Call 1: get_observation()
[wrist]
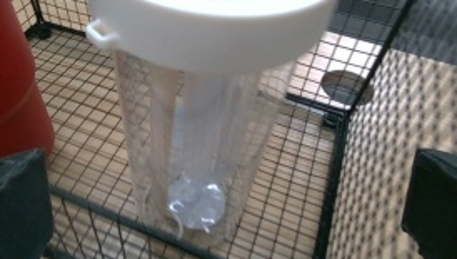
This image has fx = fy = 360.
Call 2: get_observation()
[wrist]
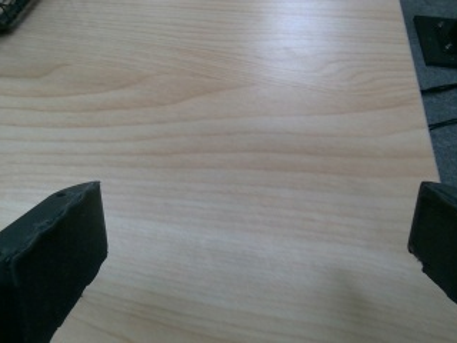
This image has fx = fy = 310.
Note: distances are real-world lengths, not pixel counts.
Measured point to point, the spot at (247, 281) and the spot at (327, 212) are 4 centimetres apart.
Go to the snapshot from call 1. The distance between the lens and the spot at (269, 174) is 28 centimetres.
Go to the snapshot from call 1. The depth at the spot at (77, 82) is 32 centimetres.
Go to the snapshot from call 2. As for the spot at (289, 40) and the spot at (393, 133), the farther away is the spot at (289, 40).
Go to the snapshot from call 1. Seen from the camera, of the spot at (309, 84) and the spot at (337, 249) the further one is the spot at (309, 84).
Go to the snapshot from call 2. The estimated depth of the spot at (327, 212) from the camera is 13 centimetres.
